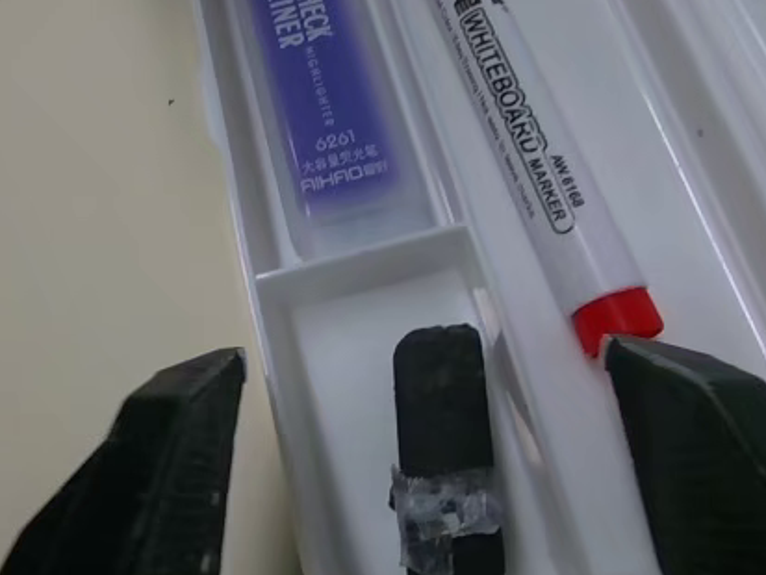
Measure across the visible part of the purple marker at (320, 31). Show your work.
Physical size ≈ 2.4 cm
Endpoints: (246, 53), (367, 18)
Size in pixels = √((367 − 246)² + (53 − 18)²) = 126 px
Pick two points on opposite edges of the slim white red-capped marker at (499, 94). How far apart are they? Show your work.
Physical size ≈ 1.2 cm
Endpoints: (476, 106), (540, 76)
Size in pixels = √((540 − 476)² + (106 − 76)²) = 71 px
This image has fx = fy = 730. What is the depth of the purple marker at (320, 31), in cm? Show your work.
Depth = focal length × physical size / size in pixels = 730 × 2.4 / 126 = 13.9 cm
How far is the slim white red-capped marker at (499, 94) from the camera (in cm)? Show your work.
Depth = focal length × physical size / size in pixels = 730 × 1.2 / 71 = 12.3 cm
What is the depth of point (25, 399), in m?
0.134
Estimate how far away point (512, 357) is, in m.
0.124
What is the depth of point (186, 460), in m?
0.077
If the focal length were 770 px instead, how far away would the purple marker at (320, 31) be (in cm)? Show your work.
Depth = focal length × physical size / size in pixels = 770 × 2.4 / 126 = 14.7 cm
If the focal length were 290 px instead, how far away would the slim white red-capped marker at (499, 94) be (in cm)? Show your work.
Depth = focal length × physical size / size in pixels = 290 × 1.2 / 71 = 4.9 cm
